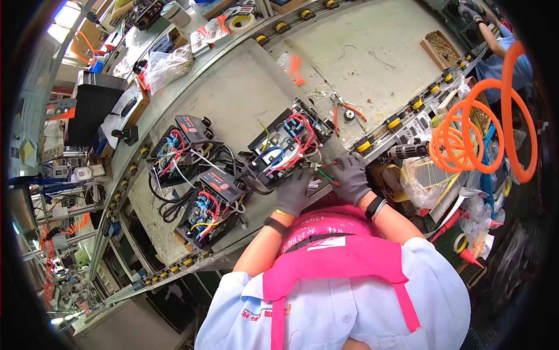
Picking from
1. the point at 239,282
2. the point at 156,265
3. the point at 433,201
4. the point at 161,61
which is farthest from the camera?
the point at 156,265

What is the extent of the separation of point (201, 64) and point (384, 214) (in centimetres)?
79.9

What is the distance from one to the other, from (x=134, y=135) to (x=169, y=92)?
10.22 inches

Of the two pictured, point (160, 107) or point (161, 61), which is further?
point (160, 107)

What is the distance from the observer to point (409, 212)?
821mm

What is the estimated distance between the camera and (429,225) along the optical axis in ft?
1.539

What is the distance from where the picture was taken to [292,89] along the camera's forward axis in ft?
1.778

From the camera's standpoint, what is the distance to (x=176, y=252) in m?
0.726

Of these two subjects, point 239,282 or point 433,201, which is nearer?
point 239,282

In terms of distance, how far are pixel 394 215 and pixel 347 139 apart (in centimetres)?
31.2

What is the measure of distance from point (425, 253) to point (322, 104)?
542mm

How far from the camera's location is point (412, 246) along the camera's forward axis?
27.5 cm

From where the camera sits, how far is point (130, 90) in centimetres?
58.7

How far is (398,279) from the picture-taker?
0.175 m

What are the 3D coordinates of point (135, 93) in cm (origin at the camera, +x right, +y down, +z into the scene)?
(-71.9, -38.5, 60.0)

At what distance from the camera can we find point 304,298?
0.634 feet

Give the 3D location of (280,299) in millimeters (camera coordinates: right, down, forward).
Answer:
(-1, 168, 191)

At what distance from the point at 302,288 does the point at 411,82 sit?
0.793 m

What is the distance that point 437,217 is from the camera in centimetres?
45.4

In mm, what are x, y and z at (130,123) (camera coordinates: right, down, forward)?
(-712, -226, 603)

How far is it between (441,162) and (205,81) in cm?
73.5

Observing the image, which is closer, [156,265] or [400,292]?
[400,292]

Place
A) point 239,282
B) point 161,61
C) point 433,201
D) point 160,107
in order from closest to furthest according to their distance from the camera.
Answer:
point 239,282, point 433,201, point 161,61, point 160,107
